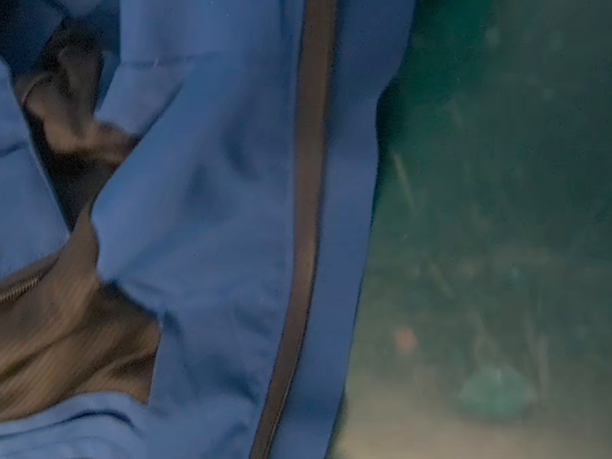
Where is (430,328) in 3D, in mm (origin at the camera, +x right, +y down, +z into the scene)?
(38, 31, 168)

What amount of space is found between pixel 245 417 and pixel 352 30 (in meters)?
0.13

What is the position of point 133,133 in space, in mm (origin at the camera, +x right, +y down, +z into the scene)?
(-66, -35, 166)

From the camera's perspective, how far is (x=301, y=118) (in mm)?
146

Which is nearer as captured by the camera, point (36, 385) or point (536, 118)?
point (536, 118)

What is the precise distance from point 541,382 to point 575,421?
12 mm

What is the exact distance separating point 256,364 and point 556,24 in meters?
0.14

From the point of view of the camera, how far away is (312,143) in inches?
5.91

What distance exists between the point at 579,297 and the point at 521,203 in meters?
0.03

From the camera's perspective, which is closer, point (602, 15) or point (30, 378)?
point (602, 15)

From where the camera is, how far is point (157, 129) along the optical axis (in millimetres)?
145

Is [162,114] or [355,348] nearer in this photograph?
[162,114]

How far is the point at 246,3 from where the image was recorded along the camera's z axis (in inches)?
5.17

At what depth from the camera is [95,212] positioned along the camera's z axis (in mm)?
153

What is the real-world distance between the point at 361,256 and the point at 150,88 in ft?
0.31

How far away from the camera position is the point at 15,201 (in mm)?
174

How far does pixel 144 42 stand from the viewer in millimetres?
152

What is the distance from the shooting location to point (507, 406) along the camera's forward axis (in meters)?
0.16

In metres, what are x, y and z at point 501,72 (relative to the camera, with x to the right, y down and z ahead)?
(0.053, -0.042, 0.156)

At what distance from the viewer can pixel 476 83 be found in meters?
0.16

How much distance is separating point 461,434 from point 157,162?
12.9 cm
